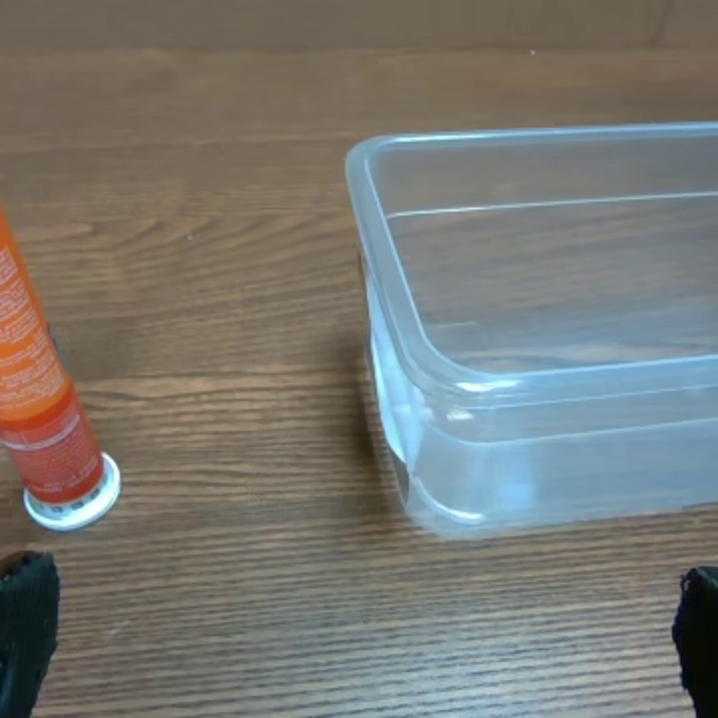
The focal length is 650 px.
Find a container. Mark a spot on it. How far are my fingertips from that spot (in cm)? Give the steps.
Where the fingertips would meet: at (360, 590), depth ~ 9.5 cm
Container: at (667, 340), depth ~ 32.4 cm
Forward = object depth - fingertip depth = 32.4 - 9.5 = 22.9 cm
Right of the fingertips ~ 15.2 cm
Down from the fingertips ~ -4.4 cm
Straight-line distance = sqrt(forward**2 + right**2 + down**2) = sqrt(22.9**2 + 15.2**2 + (-4.4)**2) = 27.8 cm
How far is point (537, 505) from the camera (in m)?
0.237
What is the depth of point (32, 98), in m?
0.466
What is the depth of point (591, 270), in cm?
31.3
